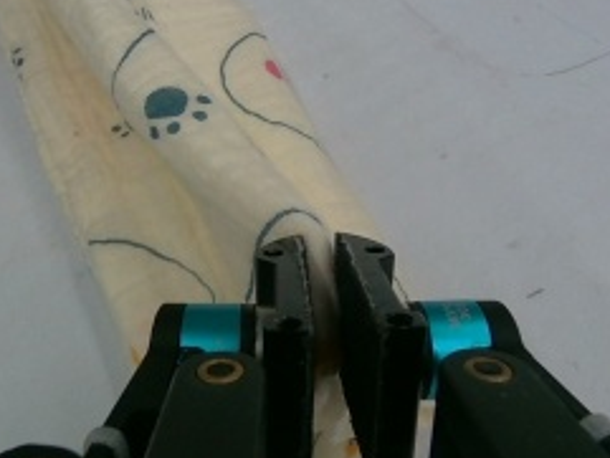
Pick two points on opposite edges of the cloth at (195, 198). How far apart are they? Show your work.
Physical span ≈ 7.2 cm
Opposite edges: (85, 249), (318, 142)
Span in pixels = √((318 - 85)² + (249 - 142)²) = 256 px
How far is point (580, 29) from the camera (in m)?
0.18
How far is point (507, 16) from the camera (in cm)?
19.0
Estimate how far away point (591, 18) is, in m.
0.18
